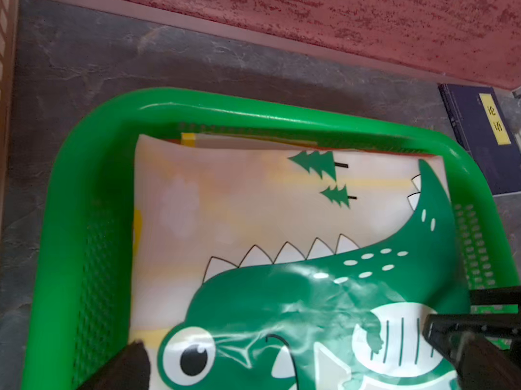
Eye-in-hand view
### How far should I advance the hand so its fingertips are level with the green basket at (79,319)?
5.5 cm

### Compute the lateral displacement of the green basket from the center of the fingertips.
11.5 cm to the left

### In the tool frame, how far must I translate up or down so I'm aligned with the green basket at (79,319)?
5.0 cm down

